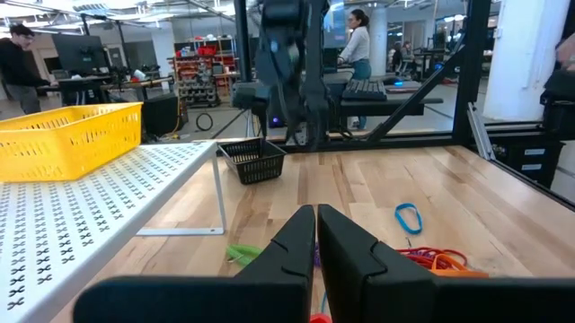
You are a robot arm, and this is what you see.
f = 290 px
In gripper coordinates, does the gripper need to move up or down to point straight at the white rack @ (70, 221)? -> down
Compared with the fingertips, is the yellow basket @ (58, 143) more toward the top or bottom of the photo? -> top
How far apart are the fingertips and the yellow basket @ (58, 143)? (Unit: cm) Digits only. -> 27.7
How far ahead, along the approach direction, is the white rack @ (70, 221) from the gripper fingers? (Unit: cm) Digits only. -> 9.1
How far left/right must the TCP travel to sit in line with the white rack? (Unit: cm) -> left by 17.5
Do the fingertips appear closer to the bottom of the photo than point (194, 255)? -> no
